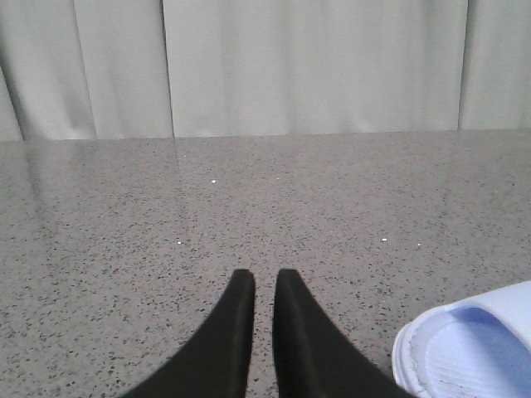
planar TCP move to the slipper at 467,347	right: 9.9cm, down: 7.3cm
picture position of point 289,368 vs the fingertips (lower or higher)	lower
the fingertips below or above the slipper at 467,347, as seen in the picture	above
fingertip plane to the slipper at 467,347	6.0cm
